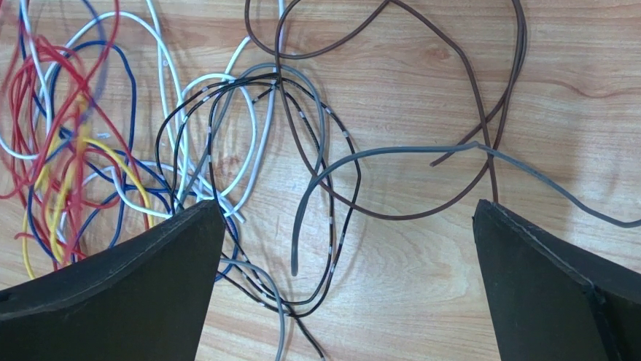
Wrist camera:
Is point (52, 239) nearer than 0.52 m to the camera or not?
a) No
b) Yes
b

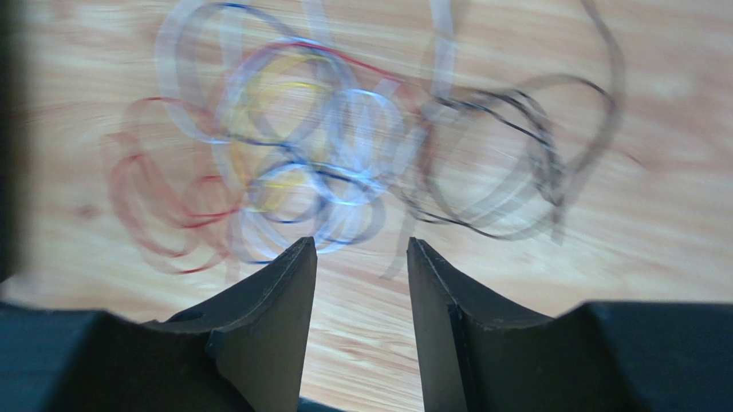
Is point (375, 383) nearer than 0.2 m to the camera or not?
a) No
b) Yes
a

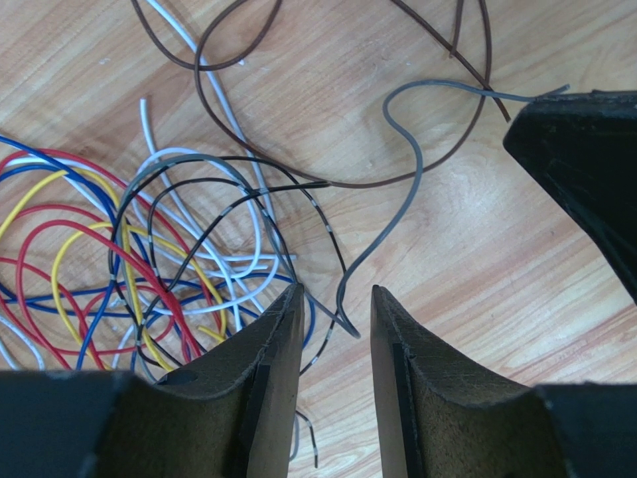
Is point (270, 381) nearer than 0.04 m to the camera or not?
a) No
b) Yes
a

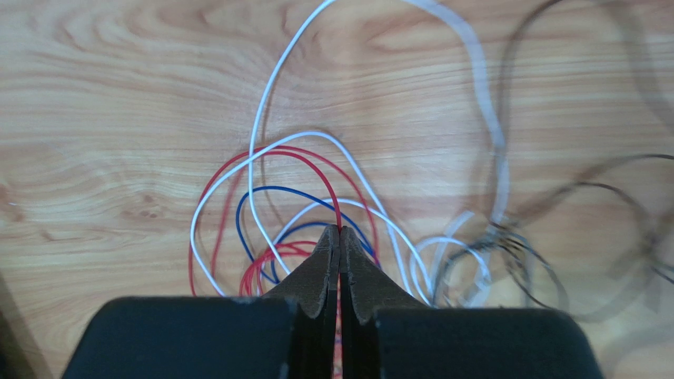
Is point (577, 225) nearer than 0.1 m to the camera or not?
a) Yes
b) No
b

